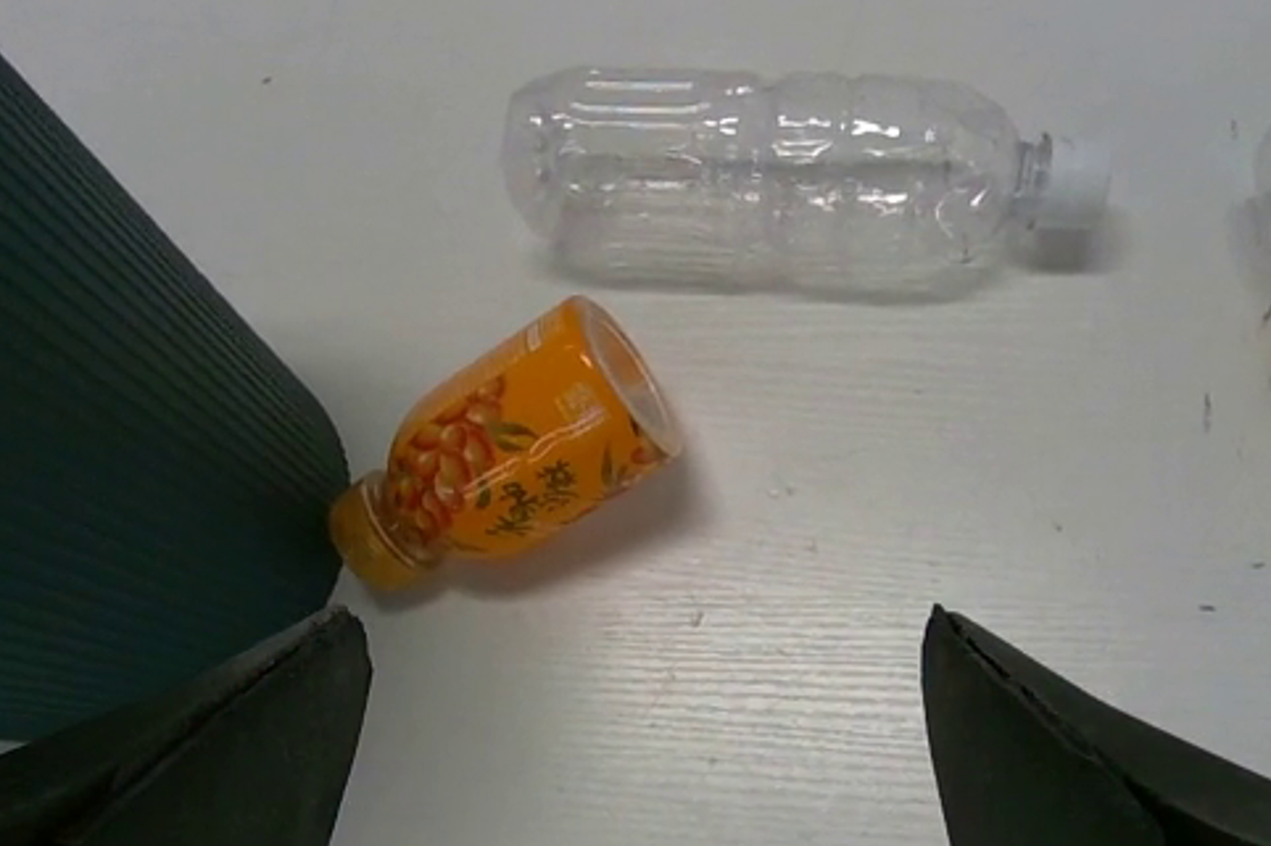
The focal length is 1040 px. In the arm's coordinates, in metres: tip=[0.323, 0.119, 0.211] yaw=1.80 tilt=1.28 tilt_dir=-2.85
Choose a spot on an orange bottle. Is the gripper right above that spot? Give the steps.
Orange bottle: pixel (555, 425)
Where the gripper would land: (792, 802)
Error right in the picture ~ -0.062 m
Error up in the picture ~ 0.105 m
Picture right, in the arm's axes = (cos(yaw), sin(yaw)) = (cos(1.80), sin(1.80)) = (-0.227, 0.974)
Picture up, in the arm's axes = (-sin(yaw), cos(yaw)) = (-0.974, -0.227)
Move = error right * picture right + error up * picture up = -0.062 * (-0.227, 0.974) + 0.105 * (-0.974, -0.227) = (-0.088, -0.084) m
New position = tip + move = (0.323, 0.119) + (-0.088, -0.084) = (0.235, 0.035) m
Length of the move = sqrt((-0.088)**2 + (-0.084)**2) = 0.122 m
Lined up (within 0.02 m)? 0.122 >= 0.02, so no
